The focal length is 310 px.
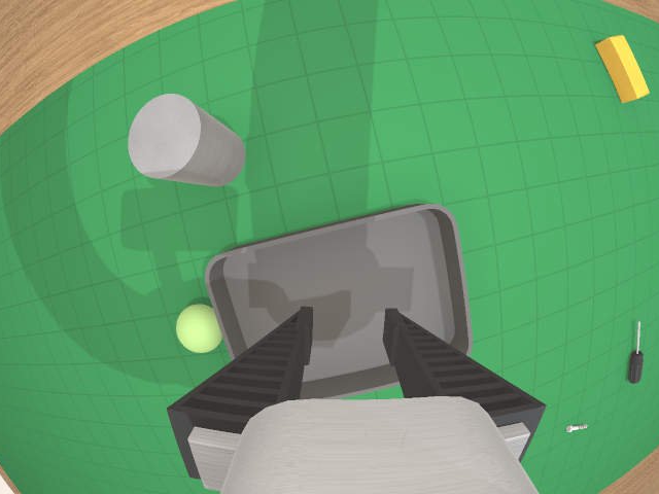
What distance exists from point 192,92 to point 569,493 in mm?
673

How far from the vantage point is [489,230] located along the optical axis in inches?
8.27

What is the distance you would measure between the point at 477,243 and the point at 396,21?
0.180 meters

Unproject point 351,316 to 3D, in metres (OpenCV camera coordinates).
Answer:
(0.016, 0.049, 0.216)

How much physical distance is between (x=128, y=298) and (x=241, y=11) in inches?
9.84

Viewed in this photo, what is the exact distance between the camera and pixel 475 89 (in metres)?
0.196

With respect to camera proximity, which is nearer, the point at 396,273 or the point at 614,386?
the point at 396,273

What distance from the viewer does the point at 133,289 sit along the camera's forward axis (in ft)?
0.717

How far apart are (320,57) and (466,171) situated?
0.439ft

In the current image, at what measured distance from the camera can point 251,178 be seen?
0.679ft

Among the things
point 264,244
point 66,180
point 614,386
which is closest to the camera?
point 264,244

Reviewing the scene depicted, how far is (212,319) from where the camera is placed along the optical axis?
0.643 feet

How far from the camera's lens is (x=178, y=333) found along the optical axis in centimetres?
19.0

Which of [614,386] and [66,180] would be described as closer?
[66,180]

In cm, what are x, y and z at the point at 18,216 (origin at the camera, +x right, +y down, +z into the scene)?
(-33.1, -3.2, 21.1)

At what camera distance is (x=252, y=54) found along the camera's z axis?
194 millimetres

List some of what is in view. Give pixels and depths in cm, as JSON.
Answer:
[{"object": "bolt", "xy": [576, 427], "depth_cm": 23.2}, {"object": "tray", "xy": [347, 292], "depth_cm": 21.4}, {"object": "block", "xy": [622, 68], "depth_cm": 16.7}, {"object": "ball", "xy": [199, 328], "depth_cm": 18.7}, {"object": "cylinder", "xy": [183, 143], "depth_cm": 12.8}, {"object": "screwdriver", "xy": [636, 362], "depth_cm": 21.3}]

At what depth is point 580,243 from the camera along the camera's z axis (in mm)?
211
